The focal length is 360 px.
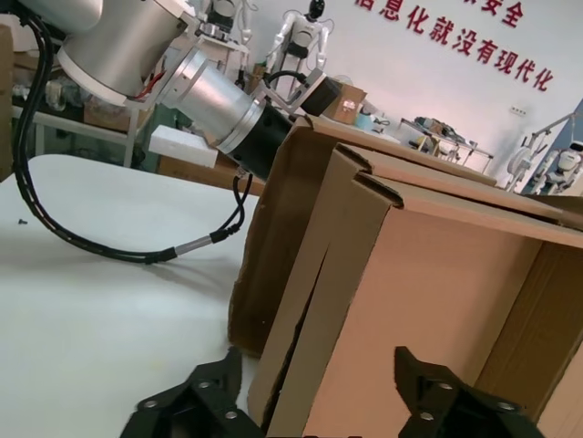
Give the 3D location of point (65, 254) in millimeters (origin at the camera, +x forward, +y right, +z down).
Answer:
(431, -278, 40)

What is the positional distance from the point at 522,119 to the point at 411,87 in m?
1.879

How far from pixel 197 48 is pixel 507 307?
1.245 feet

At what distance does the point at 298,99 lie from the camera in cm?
39.4

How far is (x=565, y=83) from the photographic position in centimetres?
517.4

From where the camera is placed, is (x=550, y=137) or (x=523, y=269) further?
(x=550, y=137)

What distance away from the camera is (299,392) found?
0.782 ft

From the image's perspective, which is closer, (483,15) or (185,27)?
(185,27)

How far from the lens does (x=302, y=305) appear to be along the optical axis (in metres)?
0.256

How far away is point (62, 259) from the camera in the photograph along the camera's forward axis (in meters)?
0.421

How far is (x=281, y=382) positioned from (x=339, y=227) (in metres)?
0.137

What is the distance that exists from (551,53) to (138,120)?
578.3 cm

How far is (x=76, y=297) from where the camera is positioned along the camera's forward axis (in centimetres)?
37.8

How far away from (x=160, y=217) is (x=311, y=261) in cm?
39.5

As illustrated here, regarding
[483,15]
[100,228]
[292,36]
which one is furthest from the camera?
[483,15]

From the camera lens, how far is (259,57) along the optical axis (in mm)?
4425

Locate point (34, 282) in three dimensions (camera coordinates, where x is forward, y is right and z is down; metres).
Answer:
(0.377, -0.277, 0.065)

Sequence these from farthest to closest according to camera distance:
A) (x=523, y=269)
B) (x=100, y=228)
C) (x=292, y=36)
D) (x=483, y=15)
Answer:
(x=483, y=15) → (x=292, y=36) → (x=100, y=228) → (x=523, y=269)

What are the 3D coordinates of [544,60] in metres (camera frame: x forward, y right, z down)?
(5.014, 3.565, -2.278)

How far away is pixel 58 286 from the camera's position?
384mm

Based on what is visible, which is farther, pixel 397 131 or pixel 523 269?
pixel 397 131

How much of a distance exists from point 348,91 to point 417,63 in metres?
2.754

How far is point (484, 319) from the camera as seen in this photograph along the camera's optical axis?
30.6 centimetres
